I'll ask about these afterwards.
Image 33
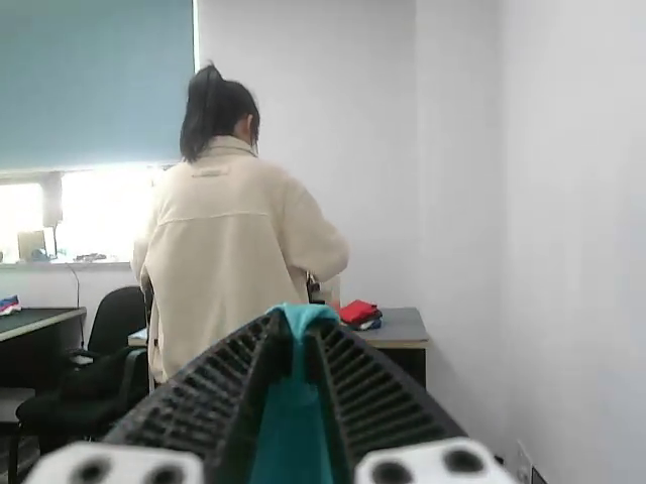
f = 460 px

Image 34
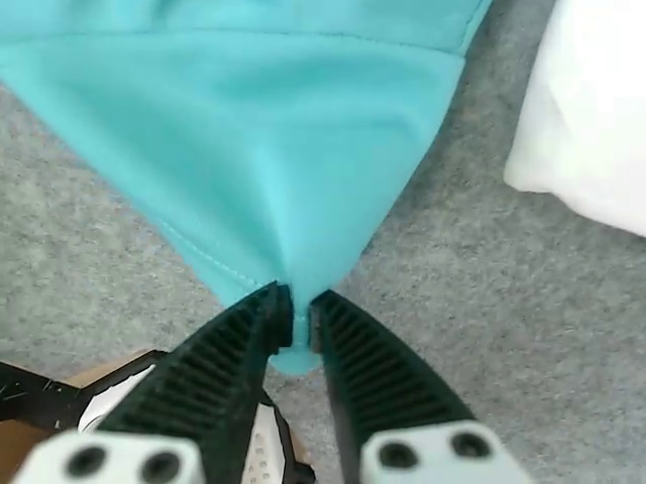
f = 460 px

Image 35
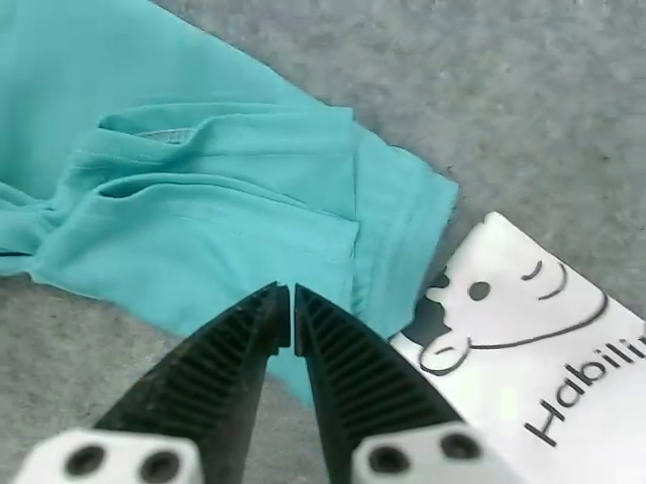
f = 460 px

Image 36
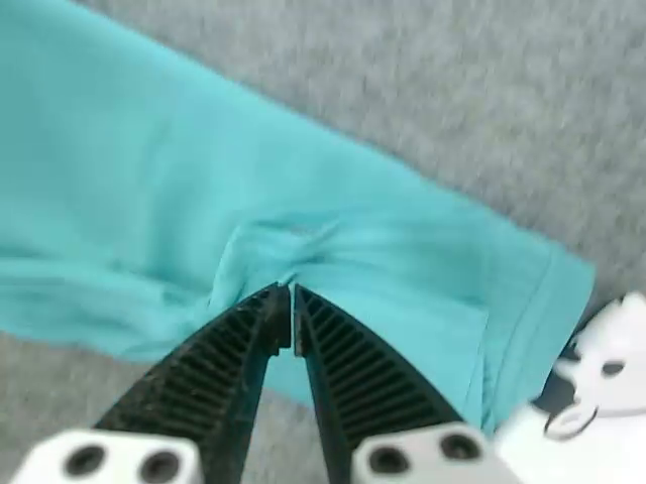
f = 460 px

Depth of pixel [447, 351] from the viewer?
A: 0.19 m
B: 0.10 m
A

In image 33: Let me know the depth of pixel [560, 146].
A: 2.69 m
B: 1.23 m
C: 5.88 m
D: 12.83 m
B

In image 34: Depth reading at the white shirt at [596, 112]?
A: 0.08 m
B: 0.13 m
B

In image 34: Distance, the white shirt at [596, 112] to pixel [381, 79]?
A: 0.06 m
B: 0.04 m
A

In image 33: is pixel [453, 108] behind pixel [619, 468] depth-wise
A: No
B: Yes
B

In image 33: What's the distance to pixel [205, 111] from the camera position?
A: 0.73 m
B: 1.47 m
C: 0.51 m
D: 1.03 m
D

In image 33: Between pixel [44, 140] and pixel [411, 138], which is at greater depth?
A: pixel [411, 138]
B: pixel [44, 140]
B

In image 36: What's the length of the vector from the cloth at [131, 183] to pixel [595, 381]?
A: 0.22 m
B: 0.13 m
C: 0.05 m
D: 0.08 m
A

